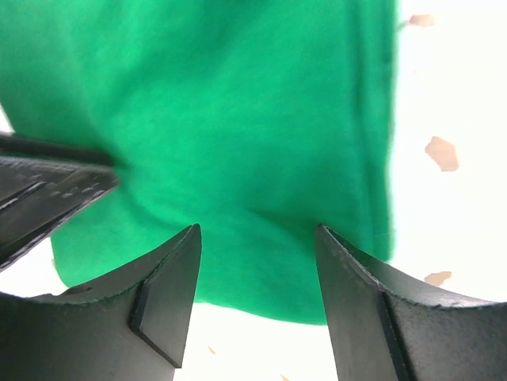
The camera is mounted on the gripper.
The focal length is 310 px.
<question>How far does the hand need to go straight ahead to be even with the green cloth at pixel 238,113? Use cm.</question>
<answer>4.0 centimetres</answer>
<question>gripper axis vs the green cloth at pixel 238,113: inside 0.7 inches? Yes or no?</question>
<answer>no</answer>
